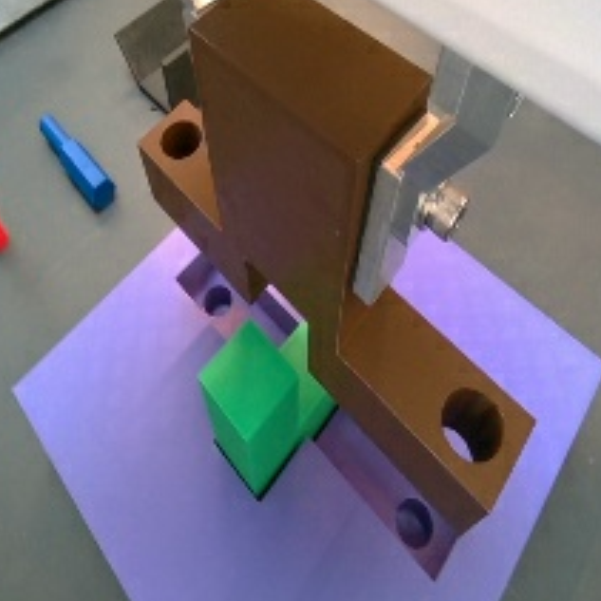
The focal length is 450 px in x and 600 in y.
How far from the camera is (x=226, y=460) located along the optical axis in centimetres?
22.2

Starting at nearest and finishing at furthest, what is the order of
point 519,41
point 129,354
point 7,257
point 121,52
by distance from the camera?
point 519,41 → point 129,354 → point 7,257 → point 121,52

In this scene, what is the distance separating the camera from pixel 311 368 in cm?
18.9

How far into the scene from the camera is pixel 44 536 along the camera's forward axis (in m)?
0.255

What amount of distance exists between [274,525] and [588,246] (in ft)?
0.948

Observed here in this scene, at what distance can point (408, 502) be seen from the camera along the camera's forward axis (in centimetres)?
24.1

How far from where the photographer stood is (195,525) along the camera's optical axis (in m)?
0.209

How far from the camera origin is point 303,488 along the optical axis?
8.60 inches

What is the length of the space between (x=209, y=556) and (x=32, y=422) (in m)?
0.110

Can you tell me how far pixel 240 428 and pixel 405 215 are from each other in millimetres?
93

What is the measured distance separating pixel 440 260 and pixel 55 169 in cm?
32.8

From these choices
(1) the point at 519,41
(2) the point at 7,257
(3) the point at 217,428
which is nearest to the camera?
(1) the point at 519,41

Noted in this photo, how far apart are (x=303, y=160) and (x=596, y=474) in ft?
0.847

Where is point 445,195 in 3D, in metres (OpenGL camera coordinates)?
(0.035, 0.019, -0.111)

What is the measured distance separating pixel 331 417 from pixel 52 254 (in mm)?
244

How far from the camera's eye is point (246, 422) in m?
0.174

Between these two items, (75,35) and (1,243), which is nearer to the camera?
(1,243)

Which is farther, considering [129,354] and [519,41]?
[129,354]

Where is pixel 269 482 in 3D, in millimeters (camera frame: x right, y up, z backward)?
(-16, -69, -226)

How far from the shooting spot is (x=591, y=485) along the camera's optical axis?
27.6 cm

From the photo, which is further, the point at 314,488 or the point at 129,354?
the point at 129,354

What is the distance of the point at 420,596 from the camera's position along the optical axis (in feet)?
0.657

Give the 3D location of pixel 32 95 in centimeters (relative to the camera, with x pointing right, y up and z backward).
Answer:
(-26.9, 15.5, -42.4)
